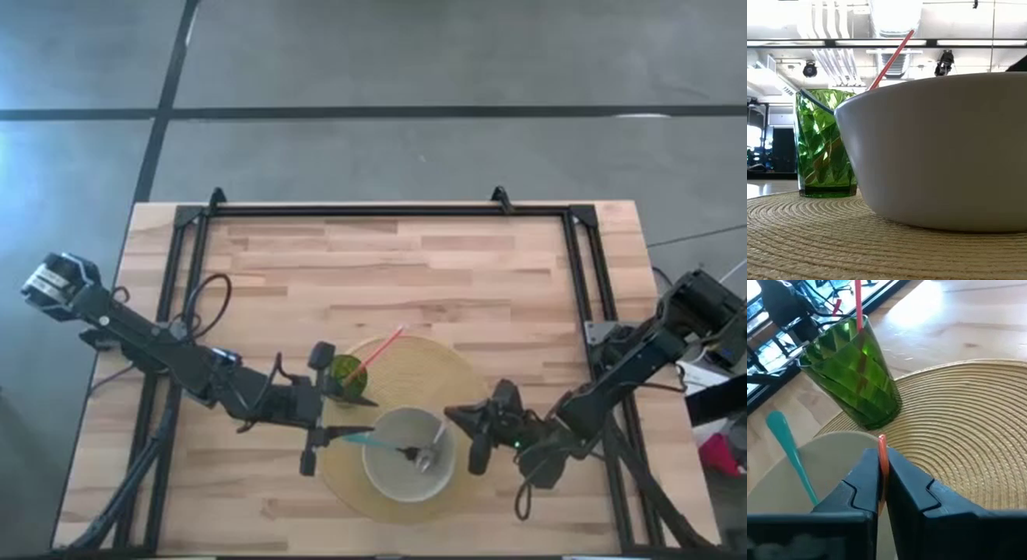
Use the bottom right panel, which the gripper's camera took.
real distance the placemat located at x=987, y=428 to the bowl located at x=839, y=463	14 cm.
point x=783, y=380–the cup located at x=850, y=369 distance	39 cm.
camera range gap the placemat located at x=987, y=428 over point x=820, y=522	21 cm.
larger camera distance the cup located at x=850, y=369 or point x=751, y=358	Point x=751, y=358.
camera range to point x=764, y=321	146 cm.
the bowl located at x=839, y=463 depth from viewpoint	24 cm.
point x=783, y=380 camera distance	57 cm.
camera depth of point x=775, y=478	24 cm.
